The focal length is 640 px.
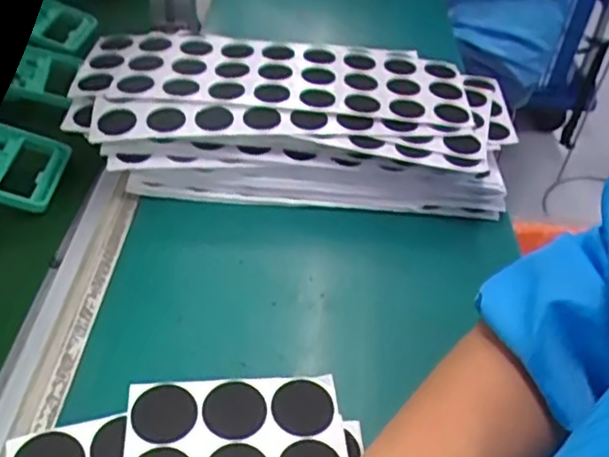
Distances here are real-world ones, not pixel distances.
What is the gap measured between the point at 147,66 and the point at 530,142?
159.9cm

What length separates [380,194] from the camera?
51.8 cm

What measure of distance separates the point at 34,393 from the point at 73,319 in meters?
0.06

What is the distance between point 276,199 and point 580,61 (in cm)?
159.6

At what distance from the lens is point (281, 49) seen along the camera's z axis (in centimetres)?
61.1

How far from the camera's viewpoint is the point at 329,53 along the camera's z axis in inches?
23.81

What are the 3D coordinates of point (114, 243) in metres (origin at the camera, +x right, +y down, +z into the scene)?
(-0.141, 0.011, 0.477)

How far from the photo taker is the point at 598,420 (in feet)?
0.69

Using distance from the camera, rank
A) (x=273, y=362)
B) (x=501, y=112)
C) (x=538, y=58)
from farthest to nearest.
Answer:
(x=538, y=58) → (x=501, y=112) → (x=273, y=362)

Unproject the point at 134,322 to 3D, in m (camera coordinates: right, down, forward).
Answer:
(-0.111, 0.062, 0.424)

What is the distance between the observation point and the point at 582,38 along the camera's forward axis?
1.64m

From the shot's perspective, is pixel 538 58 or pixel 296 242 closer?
pixel 296 242

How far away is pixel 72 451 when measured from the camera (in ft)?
1.08

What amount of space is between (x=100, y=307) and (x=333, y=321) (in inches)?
6.13

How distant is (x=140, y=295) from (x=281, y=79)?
0.24 meters

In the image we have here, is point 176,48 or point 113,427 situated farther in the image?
point 176,48

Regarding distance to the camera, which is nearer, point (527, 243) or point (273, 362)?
point (273, 362)

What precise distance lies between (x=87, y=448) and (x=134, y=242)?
0.592ft

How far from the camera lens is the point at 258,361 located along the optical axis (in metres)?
0.41

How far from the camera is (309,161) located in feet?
1.67

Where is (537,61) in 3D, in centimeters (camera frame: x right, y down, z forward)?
(44.8, -32.1, 123.8)

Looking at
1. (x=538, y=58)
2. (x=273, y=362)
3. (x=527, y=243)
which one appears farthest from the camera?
(x=538, y=58)

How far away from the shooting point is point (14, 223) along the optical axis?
48.5 centimetres
